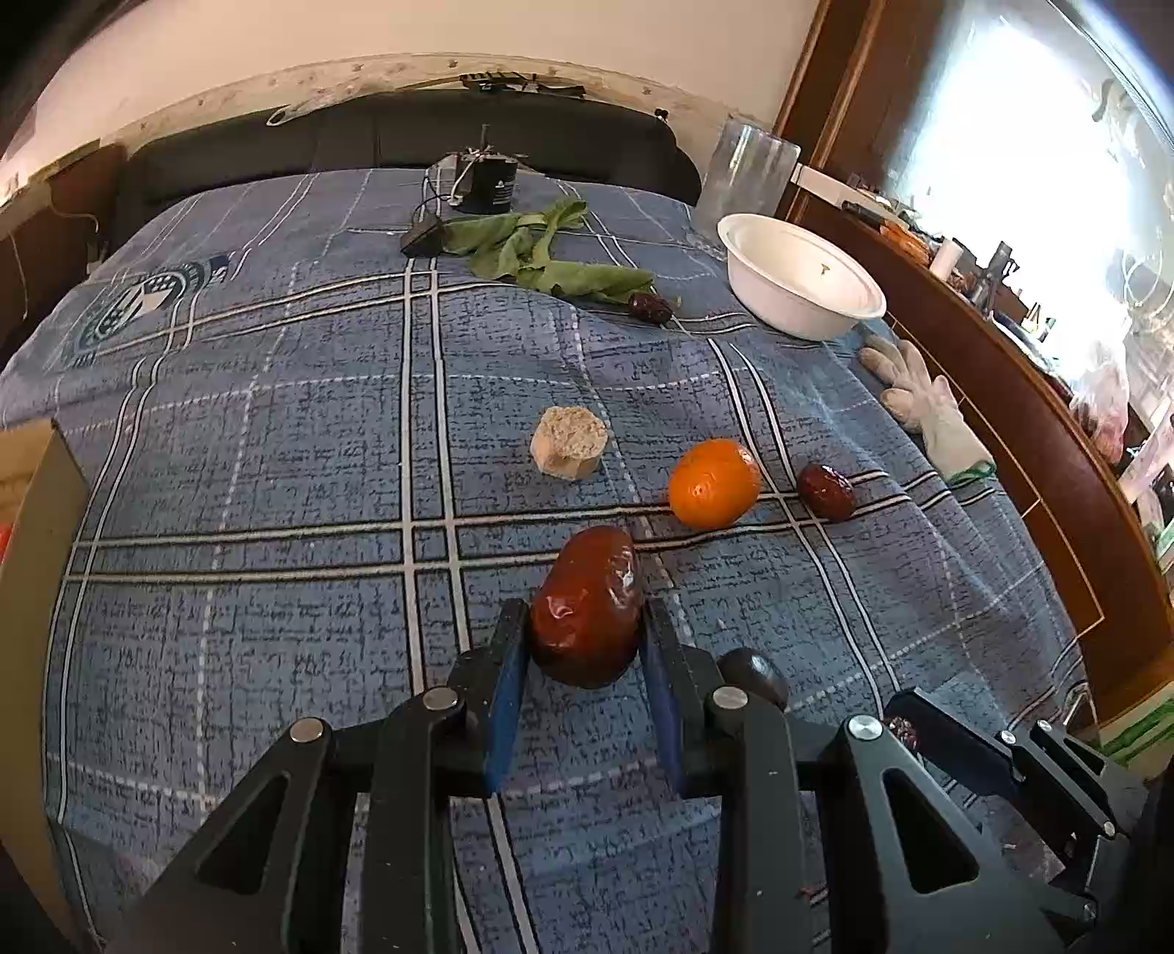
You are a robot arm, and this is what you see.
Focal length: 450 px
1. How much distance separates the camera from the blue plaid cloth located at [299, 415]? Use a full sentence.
Relative to the camera, the blue plaid cloth located at [299, 415] sits at a depth of 15.5 cm.
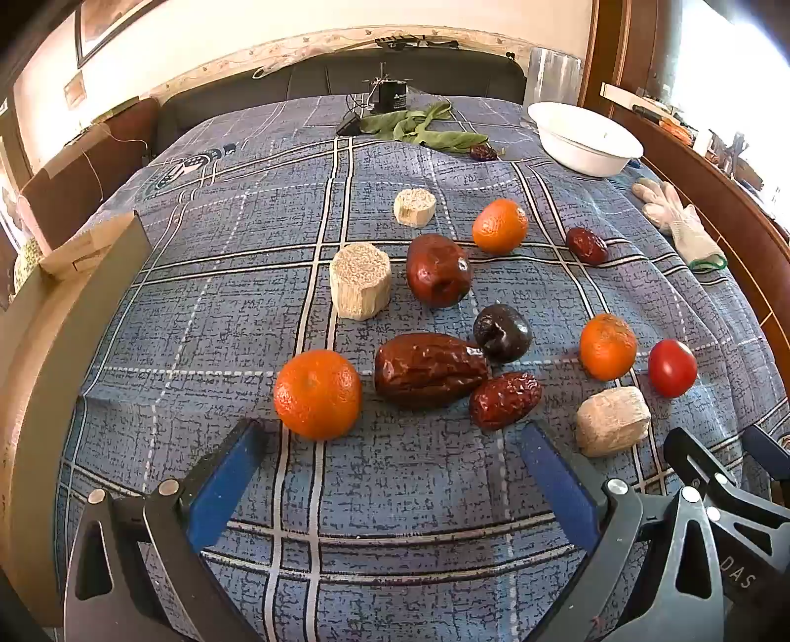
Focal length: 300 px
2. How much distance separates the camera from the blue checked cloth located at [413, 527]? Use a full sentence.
Relative to the camera, the blue checked cloth located at [413, 527] sits at a depth of 9.0 cm.
